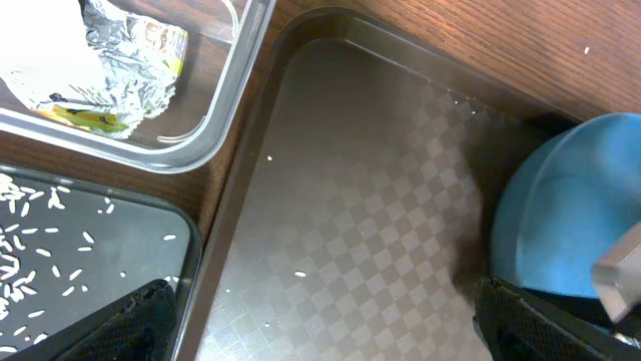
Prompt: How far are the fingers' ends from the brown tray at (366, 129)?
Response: About 5.9 inches.

